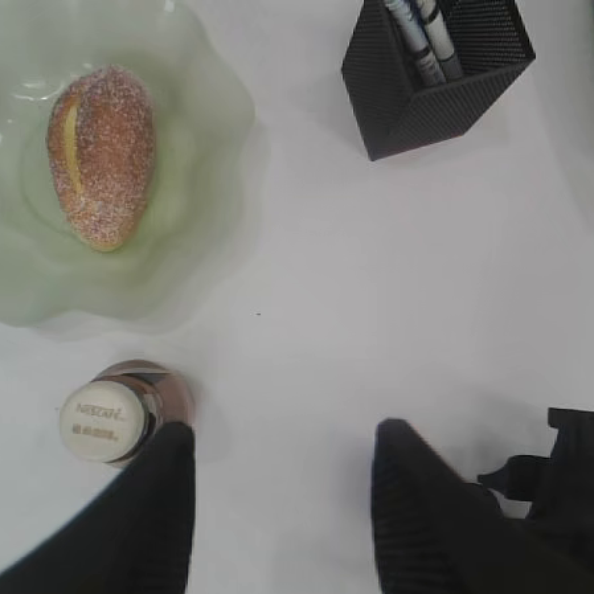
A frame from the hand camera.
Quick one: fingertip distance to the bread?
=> Approximately 30.2 cm.
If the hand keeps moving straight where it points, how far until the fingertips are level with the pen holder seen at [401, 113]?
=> Approximately 28.5 cm.
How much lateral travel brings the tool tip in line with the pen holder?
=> My estimate is 7.0 cm right.
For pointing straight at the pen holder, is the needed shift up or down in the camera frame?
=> Up, as the camera sees it.
